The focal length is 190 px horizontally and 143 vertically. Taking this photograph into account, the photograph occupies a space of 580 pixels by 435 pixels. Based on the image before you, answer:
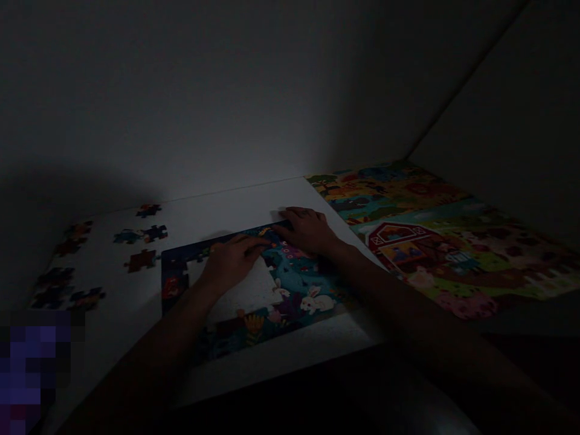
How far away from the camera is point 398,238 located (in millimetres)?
387

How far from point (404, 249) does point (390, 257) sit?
3.8 centimetres

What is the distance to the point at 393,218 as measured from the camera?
1.394 feet

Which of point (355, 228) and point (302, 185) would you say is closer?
point (355, 228)

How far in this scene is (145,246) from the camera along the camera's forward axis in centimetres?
34.6

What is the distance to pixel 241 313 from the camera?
26.8 cm

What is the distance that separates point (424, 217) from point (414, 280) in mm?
191

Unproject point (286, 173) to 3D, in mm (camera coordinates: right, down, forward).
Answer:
(-11, -155, 508)

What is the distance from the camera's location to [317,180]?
518 millimetres

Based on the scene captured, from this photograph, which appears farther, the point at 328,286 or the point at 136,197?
the point at 136,197

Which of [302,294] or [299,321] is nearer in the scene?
[299,321]

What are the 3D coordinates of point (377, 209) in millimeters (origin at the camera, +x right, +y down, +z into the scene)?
(190, -22, 443)

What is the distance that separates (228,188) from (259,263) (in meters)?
0.270

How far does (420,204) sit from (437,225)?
3.02 inches

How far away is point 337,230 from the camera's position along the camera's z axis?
390 mm

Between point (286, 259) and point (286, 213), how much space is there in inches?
4.98

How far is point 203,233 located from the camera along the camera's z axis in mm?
371

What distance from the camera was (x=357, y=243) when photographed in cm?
37.0

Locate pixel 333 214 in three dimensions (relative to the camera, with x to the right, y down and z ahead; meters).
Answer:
(0.092, -0.007, 0.424)

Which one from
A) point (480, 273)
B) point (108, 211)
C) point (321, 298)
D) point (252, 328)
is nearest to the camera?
point (252, 328)

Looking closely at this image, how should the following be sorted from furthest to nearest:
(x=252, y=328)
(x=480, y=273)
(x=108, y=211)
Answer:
(x=108, y=211)
(x=480, y=273)
(x=252, y=328)

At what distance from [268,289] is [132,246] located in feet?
0.976

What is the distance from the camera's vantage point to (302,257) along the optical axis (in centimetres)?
34.3
